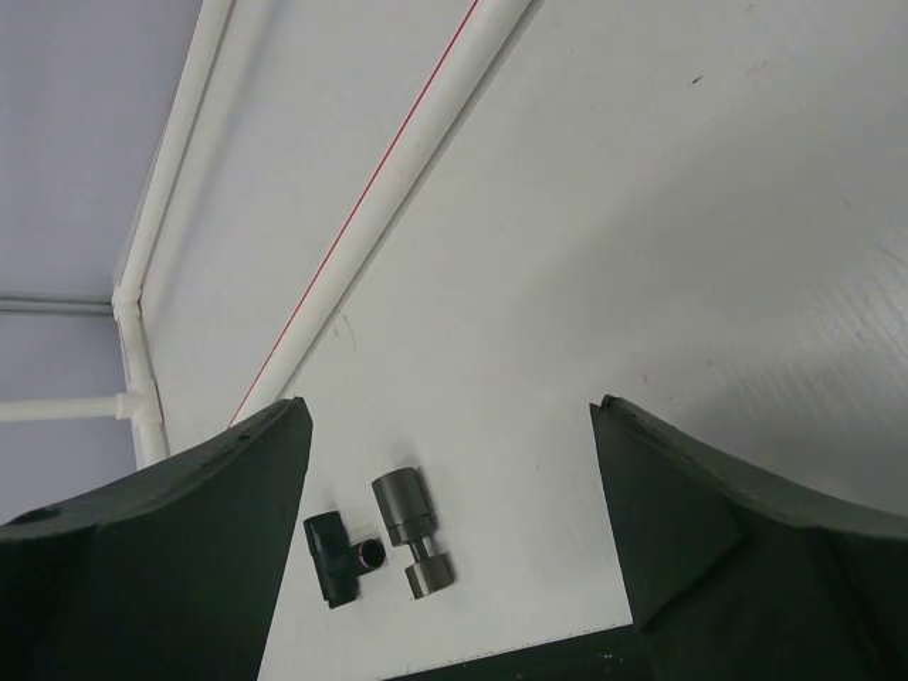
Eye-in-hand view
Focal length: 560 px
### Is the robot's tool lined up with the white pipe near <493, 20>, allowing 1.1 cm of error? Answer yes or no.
No

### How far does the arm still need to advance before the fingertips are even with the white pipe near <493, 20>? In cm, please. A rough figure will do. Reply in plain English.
The approach depth from the fingertips to the white pipe near <493, 20> is about 22 cm.

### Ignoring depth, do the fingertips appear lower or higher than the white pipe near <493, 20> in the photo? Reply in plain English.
The fingertips are lower in the photo.

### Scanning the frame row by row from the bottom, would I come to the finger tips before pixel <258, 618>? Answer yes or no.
No.

